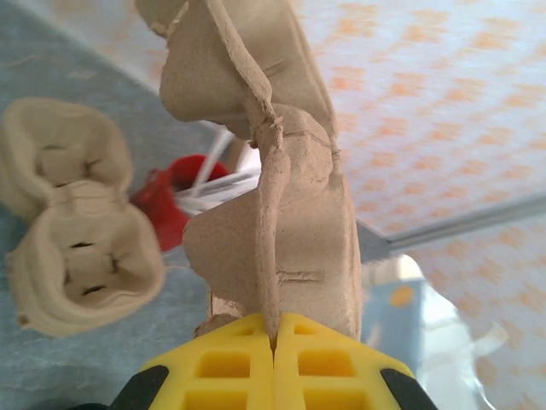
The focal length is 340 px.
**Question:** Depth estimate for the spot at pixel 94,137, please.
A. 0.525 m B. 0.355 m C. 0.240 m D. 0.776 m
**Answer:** B

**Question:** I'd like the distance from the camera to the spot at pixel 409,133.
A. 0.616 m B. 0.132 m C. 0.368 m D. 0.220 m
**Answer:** A

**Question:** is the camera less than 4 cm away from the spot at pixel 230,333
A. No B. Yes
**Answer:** A

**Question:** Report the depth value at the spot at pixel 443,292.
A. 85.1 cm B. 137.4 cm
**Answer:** A

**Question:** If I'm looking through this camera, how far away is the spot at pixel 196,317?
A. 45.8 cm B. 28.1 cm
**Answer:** A

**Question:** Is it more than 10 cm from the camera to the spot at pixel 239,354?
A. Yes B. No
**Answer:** B

